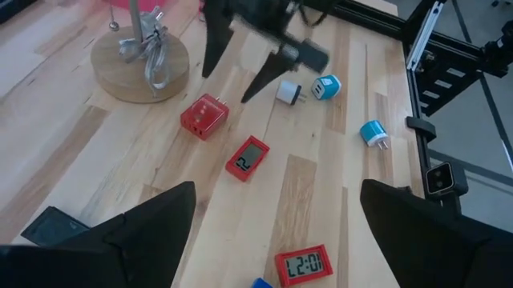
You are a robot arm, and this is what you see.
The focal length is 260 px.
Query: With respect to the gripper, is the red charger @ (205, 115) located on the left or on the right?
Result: left
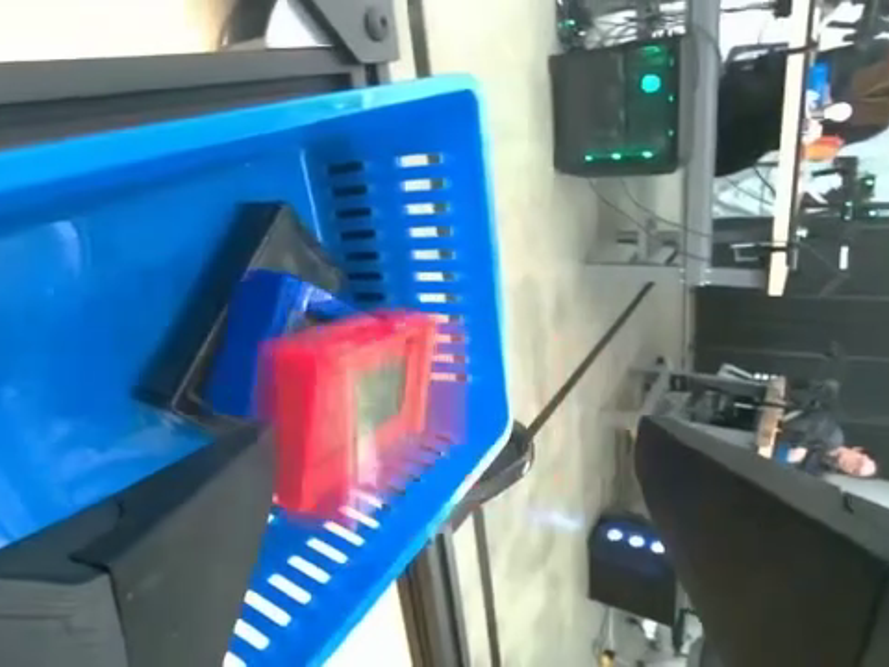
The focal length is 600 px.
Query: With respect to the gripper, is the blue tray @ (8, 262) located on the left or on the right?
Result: left
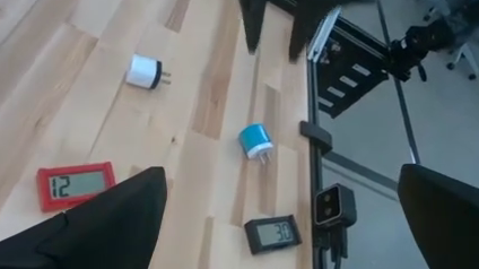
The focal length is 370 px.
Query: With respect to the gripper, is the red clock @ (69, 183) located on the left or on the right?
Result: left
